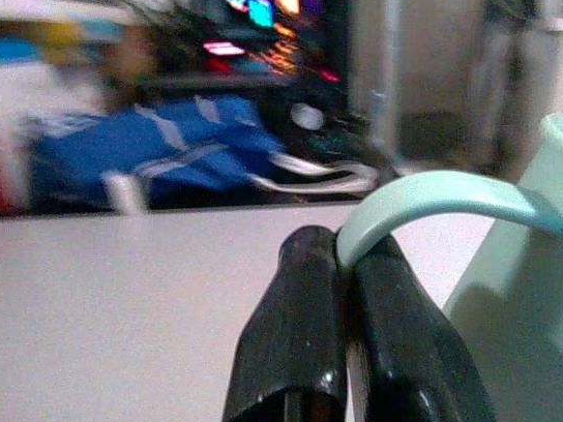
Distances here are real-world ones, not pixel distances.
- est. distance the spot at pixel (x=371, y=245) to the spot at pixel (x=289, y=38): 1104 mm
- farthest of the spot at pixel (x=556, y=172) and the spot at pixel (x=256, y=174): The spot at pixel (x=256, y=174)
- nearer the camera, the spot at pixel (x=220, y=172) or the spot at pixel (x=371, y=245): The spot at pixel (x=371, y=245)
- the spot at pixel (x=99, y=166) vs the spot at pixel (x=325, y=257) nearer: The spot at pixel (x=325, y=257)
- distance from camera to the spot at pixel (x=289, y=38): 1085 mm
